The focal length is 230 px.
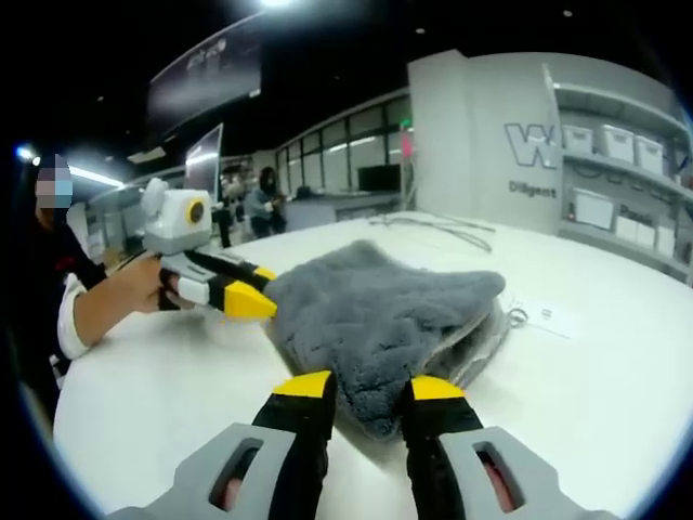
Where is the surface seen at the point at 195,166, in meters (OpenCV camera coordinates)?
(-0.580, -0.365, 0.596)

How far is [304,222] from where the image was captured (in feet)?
8.16

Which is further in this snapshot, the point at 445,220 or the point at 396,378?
the point at 445,220

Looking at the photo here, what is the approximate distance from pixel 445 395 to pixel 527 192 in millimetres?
2451

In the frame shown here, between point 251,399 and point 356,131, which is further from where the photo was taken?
point 356,131

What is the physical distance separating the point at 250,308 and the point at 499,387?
0.680 ft

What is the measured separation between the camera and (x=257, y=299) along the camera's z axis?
0.17 meters

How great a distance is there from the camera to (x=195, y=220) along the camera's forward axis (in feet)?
0.63

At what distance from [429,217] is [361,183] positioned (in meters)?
2.85

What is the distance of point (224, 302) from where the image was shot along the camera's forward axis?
0.16 metres

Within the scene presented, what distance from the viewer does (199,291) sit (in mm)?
154

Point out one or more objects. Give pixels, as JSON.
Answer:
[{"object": "towel", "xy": [379, 309]}]

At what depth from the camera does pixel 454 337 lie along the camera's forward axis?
114 mm

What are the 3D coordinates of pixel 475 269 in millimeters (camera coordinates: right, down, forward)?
(198, -1, 359)

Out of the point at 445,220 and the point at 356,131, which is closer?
the point at 445,220

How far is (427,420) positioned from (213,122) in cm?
85.3

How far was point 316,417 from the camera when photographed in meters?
0.07

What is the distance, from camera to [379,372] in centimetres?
10.2
